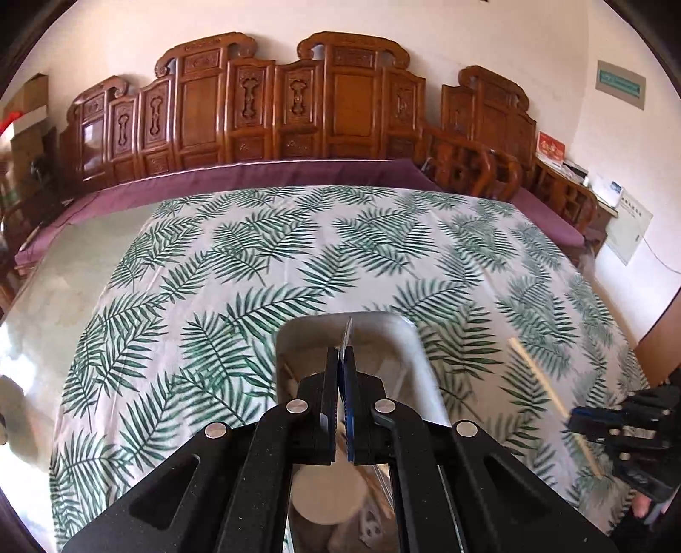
what is distance between point x=313, y=424 and point x=371, y=142
Use centimeters. Tell me briefly.
~124.3 centimeters
what is distance between point x=227, y=193 and point x=284, y=447
Use centimeters. Tell me briefly.
~57.3 centimeters
what is distance between point x=128, y=384 and point x=426, y=145
Use centimeters. Tell me briefly.
~130.2 centimeters
Determine whether point x=128, y=384 is positioned farther from the camera than point x=371, y=142. True or false?
false
i need the depth for point x=298, y=78
Use centimeters. Tell me briefly.
About 87.0 centimeters.
I want to know how far point x=426, y=145 is from the camera. Use centimeters. Answer in a sentence.
It's 103.7 centimeters away.
Checking: how far is point x=227, y=193 from my camera right now? Use centimeters. Answer in a sentence.
I'd estimate 51.7 centimeters.
